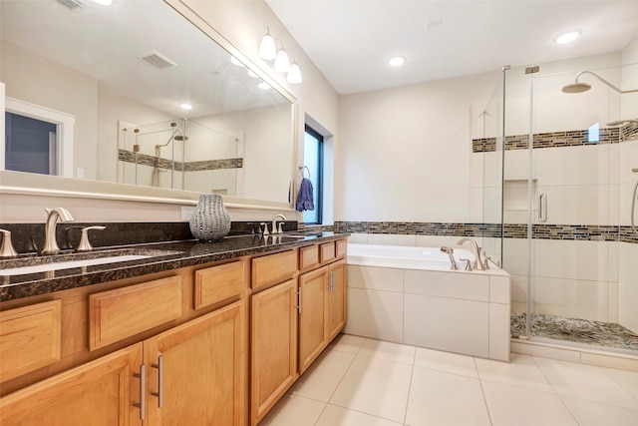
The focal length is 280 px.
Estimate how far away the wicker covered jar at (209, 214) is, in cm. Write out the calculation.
Endpoints: (209, 193), (209, 241)
Real size ≈ 24.8 cm
Size in pixels = 241 - 193 = 48 px
Distance from the camera = focal length * real size / size in pixels = 280 * 24.8 / 48 = 144.7 cm
